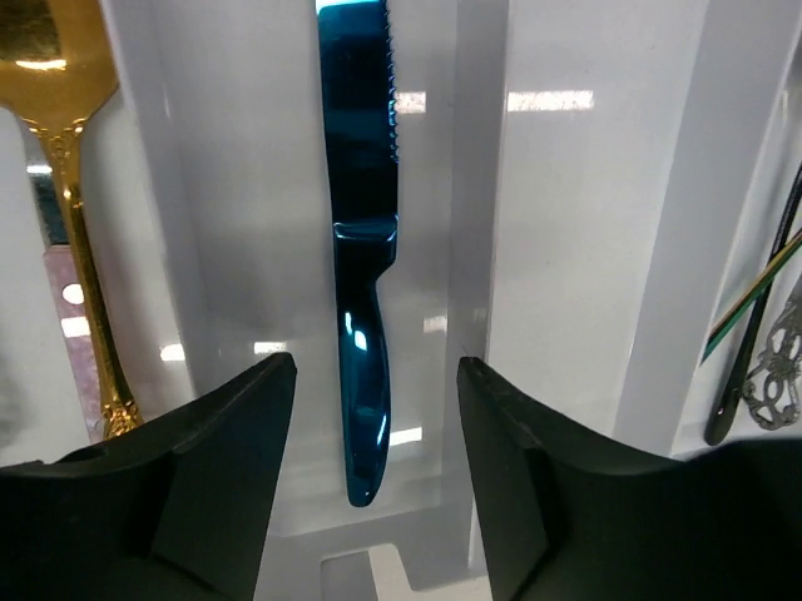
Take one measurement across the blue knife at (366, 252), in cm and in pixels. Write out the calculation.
Physical size ≈ 1.8 cm
Edge pixels: (335, 254), (397, 251)
Apparent size = √((397 - 335)² + (254 - 251)²) = 62 px
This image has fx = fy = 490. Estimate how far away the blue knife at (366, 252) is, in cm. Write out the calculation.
Depth = focal length · physical size / apparent size = 490 · 1.8 / 62 = 14.2 cm
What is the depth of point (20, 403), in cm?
14.7
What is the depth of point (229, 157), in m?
0.129
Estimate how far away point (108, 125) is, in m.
0.120
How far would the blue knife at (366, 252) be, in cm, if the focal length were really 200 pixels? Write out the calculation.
Depth = focal length · physical size / apparent size = 200 · 1.8 / 62 = 5.8 cm
